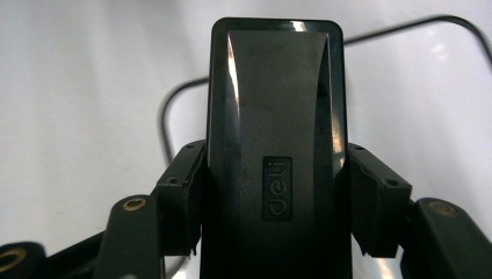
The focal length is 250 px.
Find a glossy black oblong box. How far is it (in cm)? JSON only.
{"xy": [275, 229], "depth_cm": 7.2}
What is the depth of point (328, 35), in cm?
8.0
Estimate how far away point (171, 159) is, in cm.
11.6
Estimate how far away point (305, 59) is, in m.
0.079
